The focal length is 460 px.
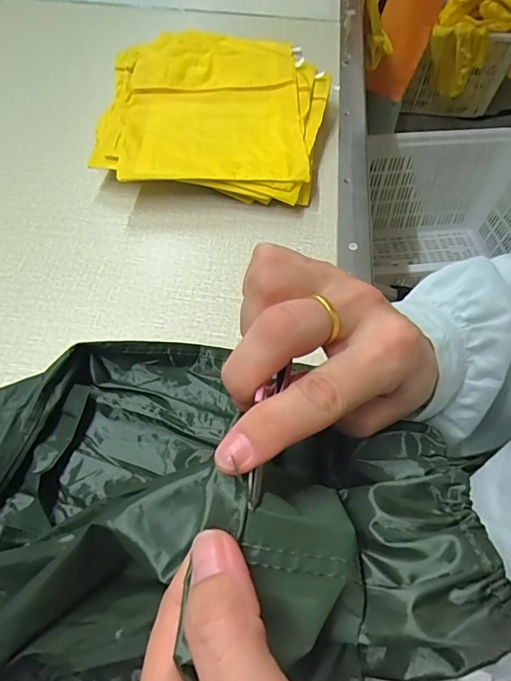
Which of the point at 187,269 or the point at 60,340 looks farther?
the point at 187,269

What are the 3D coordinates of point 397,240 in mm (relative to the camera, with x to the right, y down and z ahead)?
(582, -408, 1860)

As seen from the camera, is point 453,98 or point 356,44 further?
point 453,98

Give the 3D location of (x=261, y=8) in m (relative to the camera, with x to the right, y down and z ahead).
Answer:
(0.012, -0.737, 1.010)

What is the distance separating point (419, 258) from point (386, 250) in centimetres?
13.1

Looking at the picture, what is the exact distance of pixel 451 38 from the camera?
2.166 m

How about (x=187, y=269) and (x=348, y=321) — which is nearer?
(x=348, y=321)

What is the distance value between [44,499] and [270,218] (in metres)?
0.446

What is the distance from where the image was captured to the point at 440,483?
0.558 feet

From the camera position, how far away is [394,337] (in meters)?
0.170

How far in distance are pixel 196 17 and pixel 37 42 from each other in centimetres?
35.3

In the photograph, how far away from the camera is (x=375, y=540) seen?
16.6 cm

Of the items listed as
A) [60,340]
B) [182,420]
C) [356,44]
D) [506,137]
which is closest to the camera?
[182,420]

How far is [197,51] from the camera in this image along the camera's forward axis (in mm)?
752

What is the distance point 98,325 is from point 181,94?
1.423ft

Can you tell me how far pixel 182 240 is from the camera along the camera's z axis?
0.616 m

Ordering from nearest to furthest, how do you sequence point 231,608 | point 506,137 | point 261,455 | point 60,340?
point 231,608
point 261,455
point 60,340
point 506,137

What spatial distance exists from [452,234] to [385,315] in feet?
6.437

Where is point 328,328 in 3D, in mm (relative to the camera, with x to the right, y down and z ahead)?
(27, -4, 166)

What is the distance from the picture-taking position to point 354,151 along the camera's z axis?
0.735 m

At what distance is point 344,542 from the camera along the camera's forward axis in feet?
0.494

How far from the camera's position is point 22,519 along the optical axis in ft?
1.367

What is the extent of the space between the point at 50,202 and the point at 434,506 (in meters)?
0.654
